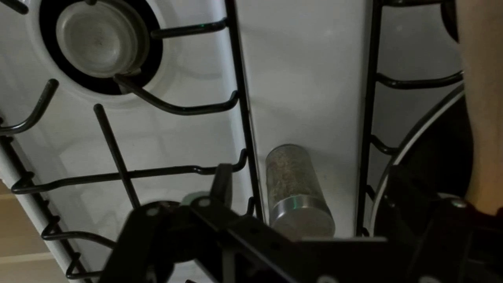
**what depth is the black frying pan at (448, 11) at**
23.7cm

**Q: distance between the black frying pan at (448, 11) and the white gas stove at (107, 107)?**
31.1cm

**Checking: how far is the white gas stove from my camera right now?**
27.6cm

